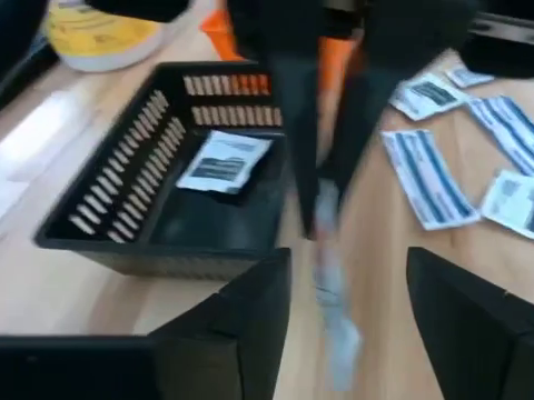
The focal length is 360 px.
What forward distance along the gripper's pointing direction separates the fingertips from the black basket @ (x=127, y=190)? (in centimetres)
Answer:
about 11.4 centimetres
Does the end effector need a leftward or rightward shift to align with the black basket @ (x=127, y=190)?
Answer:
left
